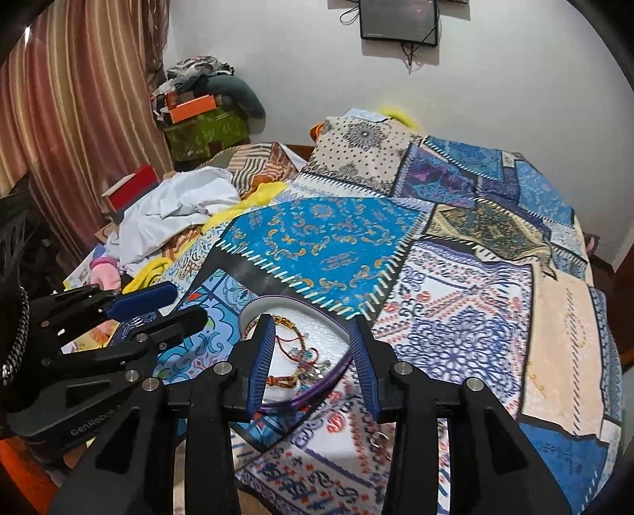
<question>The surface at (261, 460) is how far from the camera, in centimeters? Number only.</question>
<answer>12.0</answer>
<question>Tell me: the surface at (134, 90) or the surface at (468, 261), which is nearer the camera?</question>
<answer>surface at (468, 261)</answer>
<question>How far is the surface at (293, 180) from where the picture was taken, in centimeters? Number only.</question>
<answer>56.5</answer>
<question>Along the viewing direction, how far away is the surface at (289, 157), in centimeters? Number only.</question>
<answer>91.1</answer>
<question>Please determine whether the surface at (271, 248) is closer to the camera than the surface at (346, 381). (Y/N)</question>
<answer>N</answer>
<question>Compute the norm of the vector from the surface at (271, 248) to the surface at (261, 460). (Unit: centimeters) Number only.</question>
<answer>22.2</answer>
